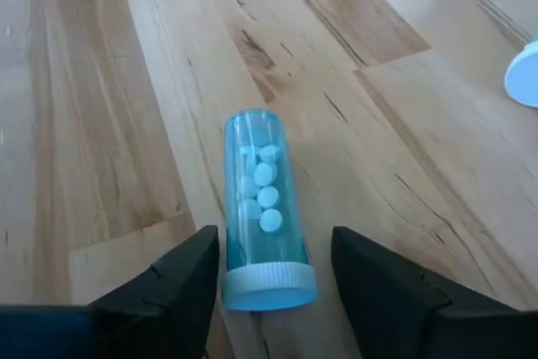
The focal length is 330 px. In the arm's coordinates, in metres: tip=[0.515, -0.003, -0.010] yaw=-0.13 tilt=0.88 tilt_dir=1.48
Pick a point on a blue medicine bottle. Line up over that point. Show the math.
Blue medicine bottle: at (265, 225)
Spot straight below the gripper: (281, 242)
Gap right in the image ≈ -0.005 m
Gap up in the image ≈ -0.002 m
Image right, in the arm's axes = (cos(yaw), sin(yaw)) = (cos(-0.13), sin(-0.13)) = (0.992, -0.130)
Image up, in the arm's axes = (-sin(yaw), cos(yaw)) = (0.130, 0.992)
Move = gap right * image right + gap up * image up = -0.005 * (0.992, -0.130) + (-0.002) * (0.130, 0.992) = (-0.005, -0.001) m
New position = tip + move = (0.515, -0.003) + (-0.005, -0.001) = (0.510, -0.004) m
Length of the move = sqrt((-0.005)^2 + (-0.001)^2) = 0.005 m
Lined up already (within 0.02 m)? 0.005 < 0.02, so yes
